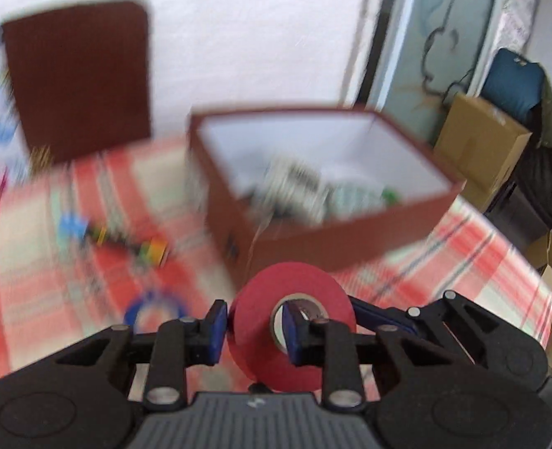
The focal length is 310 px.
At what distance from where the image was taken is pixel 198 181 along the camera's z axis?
32.8 cm

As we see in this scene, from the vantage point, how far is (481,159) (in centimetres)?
103.5

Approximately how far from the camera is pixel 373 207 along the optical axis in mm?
385

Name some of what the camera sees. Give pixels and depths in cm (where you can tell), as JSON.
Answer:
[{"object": "blue ring", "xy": [157, 311]}, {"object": "open brown box", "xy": [324, 183], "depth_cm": 34.3}]

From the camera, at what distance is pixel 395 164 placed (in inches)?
16.98

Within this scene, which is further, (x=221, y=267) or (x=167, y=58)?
(x=167, y=58)

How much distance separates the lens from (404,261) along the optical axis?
368 mm

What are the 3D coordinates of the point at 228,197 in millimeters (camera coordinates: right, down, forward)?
(-38, -22, 248)

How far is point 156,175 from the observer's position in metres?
0.387

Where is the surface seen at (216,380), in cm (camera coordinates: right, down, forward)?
(-4.6, 12.6, 22.5)

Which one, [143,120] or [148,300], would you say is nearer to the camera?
[148,300]

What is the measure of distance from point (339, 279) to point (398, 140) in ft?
0.761

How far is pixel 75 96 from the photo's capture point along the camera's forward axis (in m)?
0.341

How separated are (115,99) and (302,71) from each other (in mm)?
400

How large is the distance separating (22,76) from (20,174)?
15.1cm

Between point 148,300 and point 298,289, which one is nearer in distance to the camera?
point 298,289

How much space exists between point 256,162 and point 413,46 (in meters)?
0.729

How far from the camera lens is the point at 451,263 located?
1.235 ft
